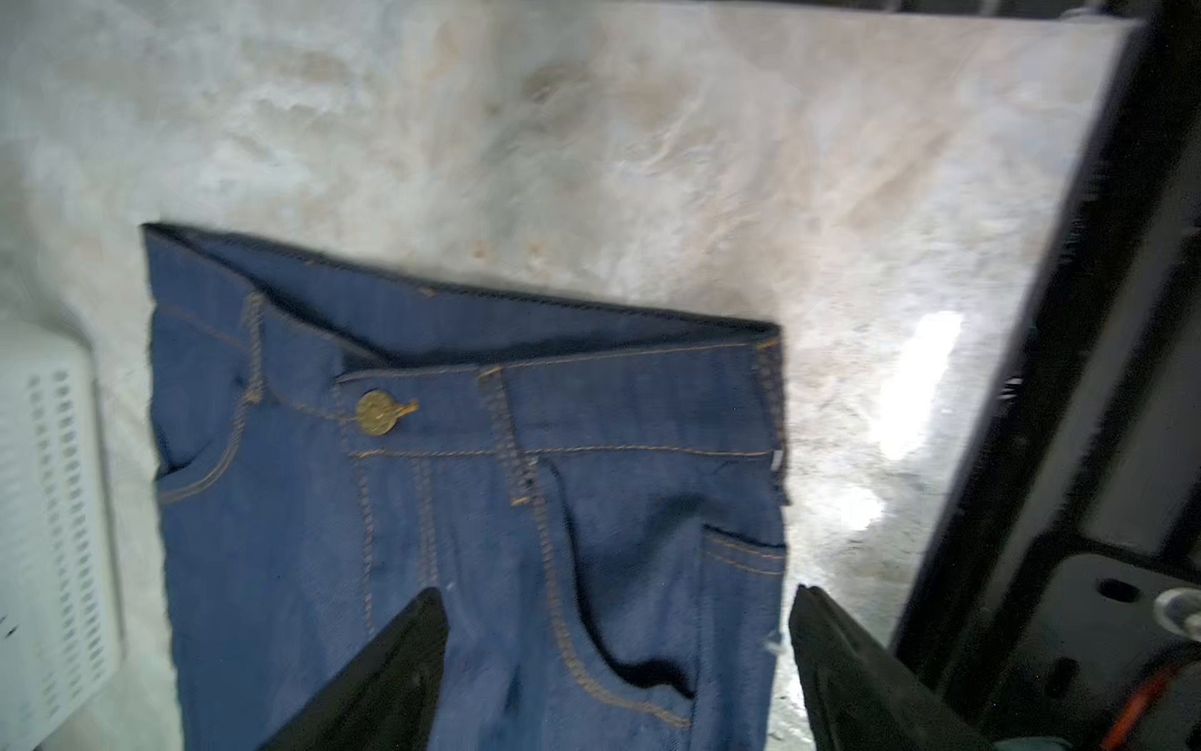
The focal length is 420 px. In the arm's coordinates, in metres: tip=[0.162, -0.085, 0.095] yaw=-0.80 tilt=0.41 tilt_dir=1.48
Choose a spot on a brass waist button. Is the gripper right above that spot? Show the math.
Brass waist button: pixel (376, 411)
Going straight down, the gripper lands at: (664, 470)
Gap right in the image ≈ -0.142 m
Gap up in the image ≈ 0.016 m
Image right, in the arm's axes = (cos(yaw), sin(yaw)) = (cos(-0.80), sin(-0.80)) = (0.697, -0.717)
Image up, in the arm's axes = (-sin(yaw), cos(yaw)) = (0.717, 0.697)
Move = gap right × image right + gap up × image up = -0.142 × (0.697, -0.717) + 0.016 × (0.717, 0.697) = (-0.088, 0.113) m
Target = tip + move = (0.162, -0.085) + (-0.088, 0.113) = (0.074, 0.028) m
Length of the move = √((-0.088)² + 0.113²) = 0.143 m
Lined up (within 0.02 m)? 0.143 ≥ 0.02, so no
